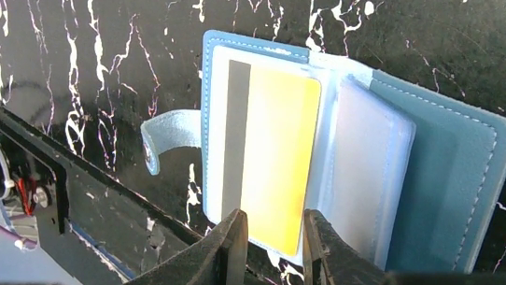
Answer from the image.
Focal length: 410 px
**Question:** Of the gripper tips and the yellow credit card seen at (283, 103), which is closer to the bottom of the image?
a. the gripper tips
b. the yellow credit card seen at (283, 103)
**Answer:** a. the gripper tips

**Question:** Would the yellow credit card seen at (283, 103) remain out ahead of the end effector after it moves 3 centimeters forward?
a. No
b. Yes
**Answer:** b. Yes

